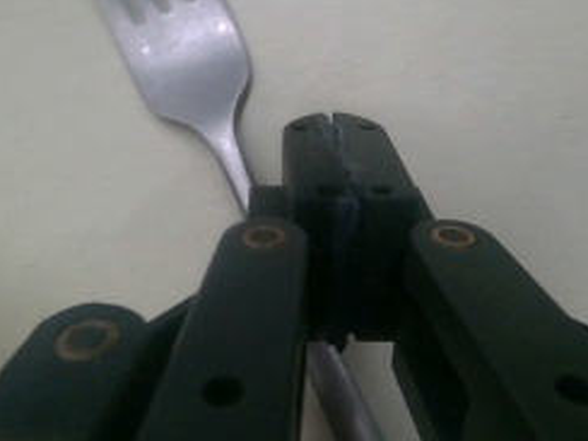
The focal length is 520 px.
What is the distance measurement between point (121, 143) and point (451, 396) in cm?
8.0

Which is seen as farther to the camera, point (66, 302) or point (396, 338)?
point (66, 302)

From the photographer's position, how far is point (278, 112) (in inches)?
4.34

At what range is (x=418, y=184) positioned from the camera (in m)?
0.112

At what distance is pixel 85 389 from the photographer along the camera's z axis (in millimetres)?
56

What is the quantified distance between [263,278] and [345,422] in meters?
0.055

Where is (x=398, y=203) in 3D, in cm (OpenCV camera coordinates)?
(1.6, -0.3, 8.1)

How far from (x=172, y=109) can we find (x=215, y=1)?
2.4cm

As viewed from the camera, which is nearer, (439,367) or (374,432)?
(439,367)

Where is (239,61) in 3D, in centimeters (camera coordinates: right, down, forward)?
(-1.1, -3.3, 10.9)

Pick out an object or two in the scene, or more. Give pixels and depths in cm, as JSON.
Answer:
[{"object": "fork", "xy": [184, 54], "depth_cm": 10.9}]

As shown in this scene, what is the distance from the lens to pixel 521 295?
0.068 meters

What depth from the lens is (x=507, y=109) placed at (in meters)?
0.112

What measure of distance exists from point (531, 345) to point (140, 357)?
0.148 ft

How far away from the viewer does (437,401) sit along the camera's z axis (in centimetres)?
7.5

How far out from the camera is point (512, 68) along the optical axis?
0.112 m

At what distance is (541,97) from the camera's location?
11.2 centimetres
